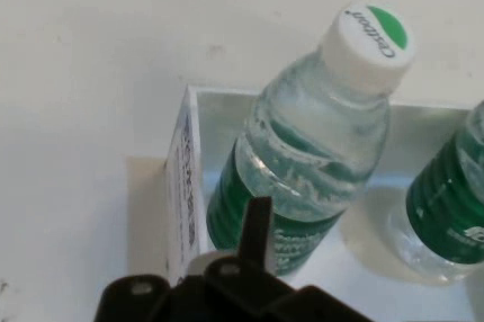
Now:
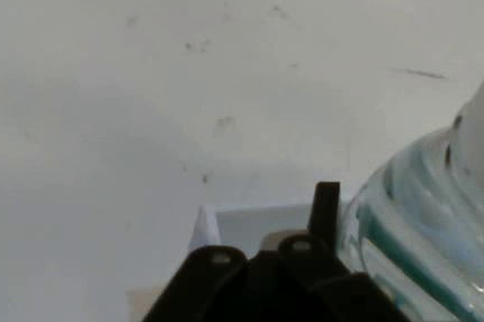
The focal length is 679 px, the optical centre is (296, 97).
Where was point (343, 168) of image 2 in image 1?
hidden
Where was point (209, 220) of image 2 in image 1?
[192, 96]
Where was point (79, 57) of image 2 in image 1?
out of view
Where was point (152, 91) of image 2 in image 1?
[160, 20]
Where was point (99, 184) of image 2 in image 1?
[113, 82]
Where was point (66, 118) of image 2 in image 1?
[92, 32]
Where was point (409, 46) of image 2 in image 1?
hidden
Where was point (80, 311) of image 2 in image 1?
[92, 168]
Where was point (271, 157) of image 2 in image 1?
[250, 80]
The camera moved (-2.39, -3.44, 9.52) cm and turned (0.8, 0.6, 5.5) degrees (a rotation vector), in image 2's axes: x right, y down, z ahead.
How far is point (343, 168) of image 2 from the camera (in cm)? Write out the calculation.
In image 1: hidden, so can't triangulate
Depth by eye: about 37.6 cm
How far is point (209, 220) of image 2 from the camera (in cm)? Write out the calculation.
In image 1: (192, 96)
Lens distortion: small
Without the rotation = (192, 96) rotated by (-0.8, -0.6, -5.5) degrees = (186, 116)
Disparity in y = 116 - 220 = -104 px
Pixels from centre = 116 - 97 = 19 px
Depth = (focal length * move down - pixels from centre * move ahead) / disparity = (679 * (-3.44) - 19 * 9.52) / (-104) = (-2335.76 - 180.88) / (-104) = -2516.64 / (-104) = 24.2 cm
